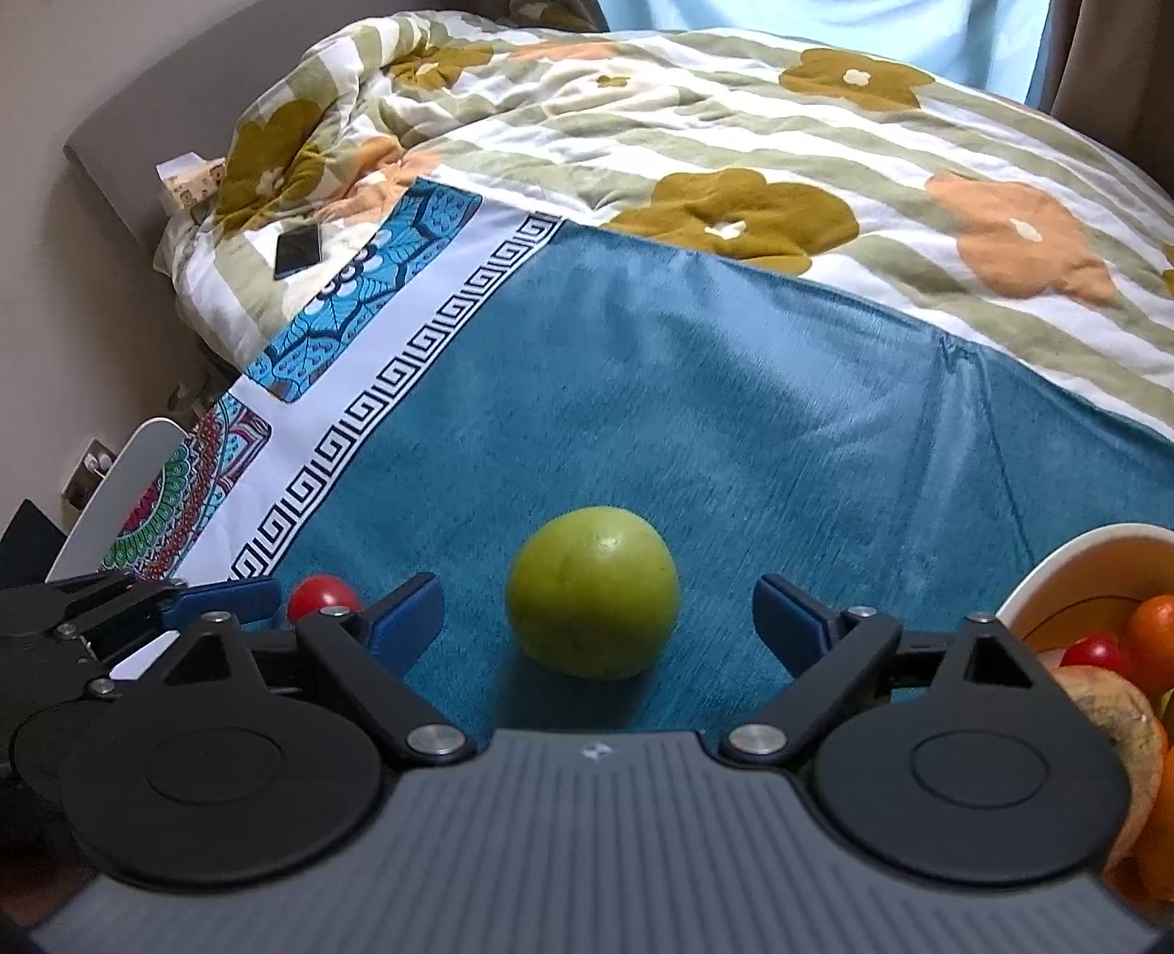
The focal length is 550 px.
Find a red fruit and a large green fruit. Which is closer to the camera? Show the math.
Red fruit: pixel (320, 591), depth: about 18.5 cm
Large green fruit: pixel (593, 594), depth: about 14.8 cm
Comparison: 14.8 < 18.5
Closer: large green fruit
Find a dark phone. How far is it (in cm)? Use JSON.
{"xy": [299, 249], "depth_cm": 73.7}
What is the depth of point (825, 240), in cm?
54.5
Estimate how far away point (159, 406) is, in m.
1.018
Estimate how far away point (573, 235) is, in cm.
30.8
